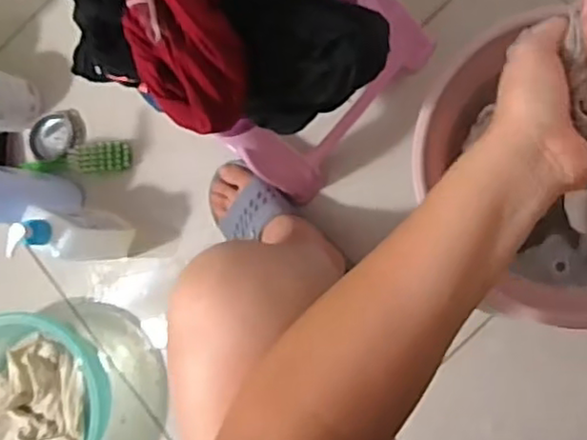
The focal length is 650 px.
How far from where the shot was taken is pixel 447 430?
2.849 feet

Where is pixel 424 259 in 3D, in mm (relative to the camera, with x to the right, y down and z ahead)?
(72, 21, 349)

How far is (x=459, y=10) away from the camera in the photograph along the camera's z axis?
0.885 meters

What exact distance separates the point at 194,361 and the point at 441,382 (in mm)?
529

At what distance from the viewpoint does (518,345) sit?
85.5 centimetres

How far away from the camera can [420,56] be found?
0.865 metres

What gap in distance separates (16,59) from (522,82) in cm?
102.3

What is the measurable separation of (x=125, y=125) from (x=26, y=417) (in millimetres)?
451

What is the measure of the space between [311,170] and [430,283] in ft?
1.881

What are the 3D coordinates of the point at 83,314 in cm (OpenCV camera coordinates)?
(-30.4, 13.6, 104.2)

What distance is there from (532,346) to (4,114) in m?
0.834

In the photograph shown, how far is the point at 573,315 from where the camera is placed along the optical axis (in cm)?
77.4

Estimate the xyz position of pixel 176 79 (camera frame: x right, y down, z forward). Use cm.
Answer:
(-8.5, -10.8, 50.1)

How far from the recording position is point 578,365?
83.7 cm

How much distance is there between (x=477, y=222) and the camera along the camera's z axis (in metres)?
0.351

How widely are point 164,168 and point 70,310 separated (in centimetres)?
25.1

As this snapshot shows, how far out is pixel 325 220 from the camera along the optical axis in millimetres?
939

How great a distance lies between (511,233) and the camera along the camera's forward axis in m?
0.357
